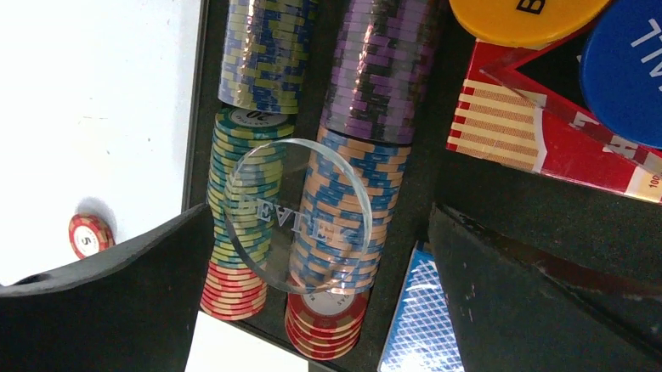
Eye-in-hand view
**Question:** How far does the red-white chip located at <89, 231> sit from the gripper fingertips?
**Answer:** 9.0 inches

